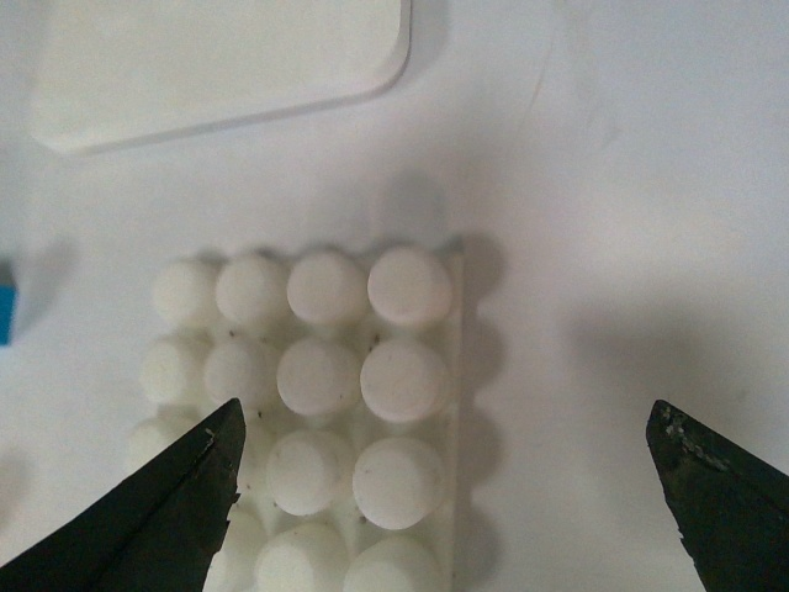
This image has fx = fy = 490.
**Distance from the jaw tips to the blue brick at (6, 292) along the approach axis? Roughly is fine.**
Around 0.15 meters.

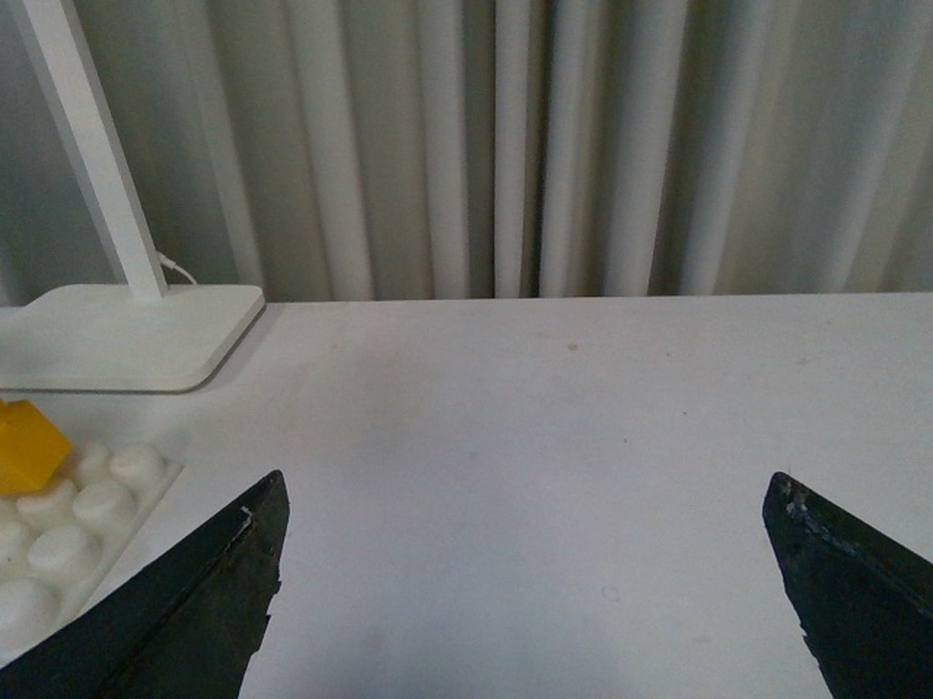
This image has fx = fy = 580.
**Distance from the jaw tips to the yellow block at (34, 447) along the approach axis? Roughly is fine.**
Around 0.16 meters.

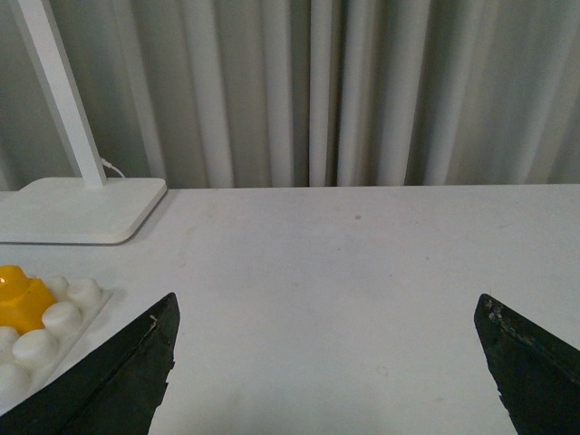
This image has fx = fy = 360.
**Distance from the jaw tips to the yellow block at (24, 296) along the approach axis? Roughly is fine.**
Around 0.15 meters.

